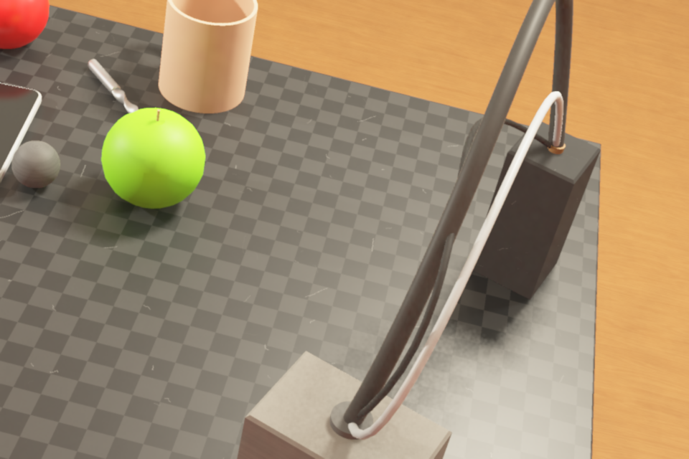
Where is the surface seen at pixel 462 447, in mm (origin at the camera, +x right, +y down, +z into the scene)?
(84, 155, 904)

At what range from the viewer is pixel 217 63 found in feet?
3.667

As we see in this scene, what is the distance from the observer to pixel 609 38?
2.717 metres

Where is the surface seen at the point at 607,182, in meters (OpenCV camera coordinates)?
(0.480, -0.086, 2.312)

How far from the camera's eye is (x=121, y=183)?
0.999 meters

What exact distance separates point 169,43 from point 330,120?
0.165 metres

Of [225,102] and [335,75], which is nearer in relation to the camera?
[225,102]

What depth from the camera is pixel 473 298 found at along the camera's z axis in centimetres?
102.6

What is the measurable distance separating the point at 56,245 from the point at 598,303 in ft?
4.087

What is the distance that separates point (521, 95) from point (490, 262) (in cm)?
149.2

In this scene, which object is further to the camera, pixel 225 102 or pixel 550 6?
pixel 225 102

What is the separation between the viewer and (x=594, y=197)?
1.160 m

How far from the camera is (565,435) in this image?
0.930 metres

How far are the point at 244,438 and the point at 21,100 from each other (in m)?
0.454

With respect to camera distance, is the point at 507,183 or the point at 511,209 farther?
the point at 511,209

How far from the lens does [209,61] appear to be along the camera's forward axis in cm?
111.4

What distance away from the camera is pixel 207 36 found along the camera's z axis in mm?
1097
